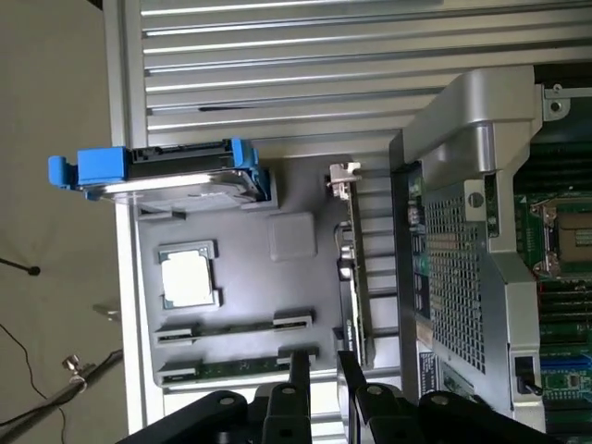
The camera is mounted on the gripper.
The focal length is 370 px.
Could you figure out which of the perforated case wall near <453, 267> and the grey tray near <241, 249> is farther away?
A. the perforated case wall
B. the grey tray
B
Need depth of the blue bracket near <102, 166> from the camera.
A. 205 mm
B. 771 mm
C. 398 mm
A
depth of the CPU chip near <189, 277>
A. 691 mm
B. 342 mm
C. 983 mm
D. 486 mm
B
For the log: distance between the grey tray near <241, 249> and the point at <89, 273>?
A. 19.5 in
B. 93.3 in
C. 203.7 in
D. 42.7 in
D
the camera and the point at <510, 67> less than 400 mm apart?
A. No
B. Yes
B
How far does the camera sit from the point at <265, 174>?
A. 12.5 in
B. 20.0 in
A
